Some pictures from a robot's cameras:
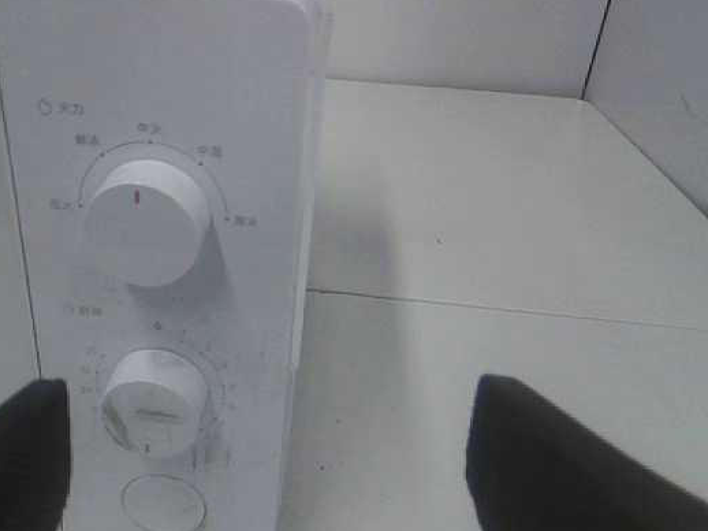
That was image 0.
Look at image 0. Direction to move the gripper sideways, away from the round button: right.
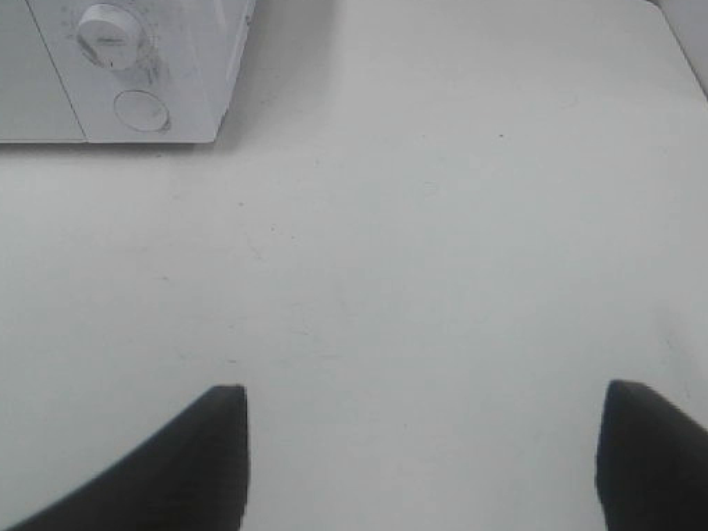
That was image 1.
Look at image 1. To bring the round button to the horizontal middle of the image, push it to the right.
